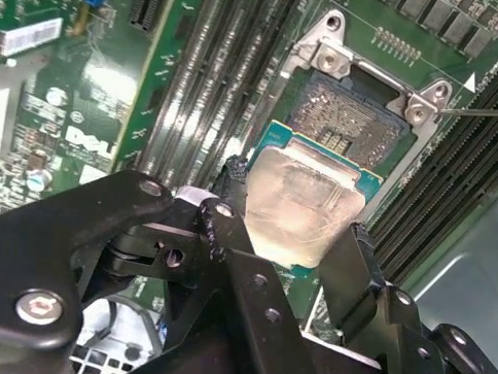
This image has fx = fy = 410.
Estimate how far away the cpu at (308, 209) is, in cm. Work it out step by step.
True span ≈ 4.1 cm
Edges: (247, 176), (344, 229)
Apparent span = sqrt((344 - 247)^2 + (229 - 176)^2) = 111 px
Distance = focal length * true span / apparent span = 410 * 4.1 / 111 = 15.1 cm
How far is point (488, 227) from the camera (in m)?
0.21
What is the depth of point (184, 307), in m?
0.10
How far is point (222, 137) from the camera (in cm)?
19.0
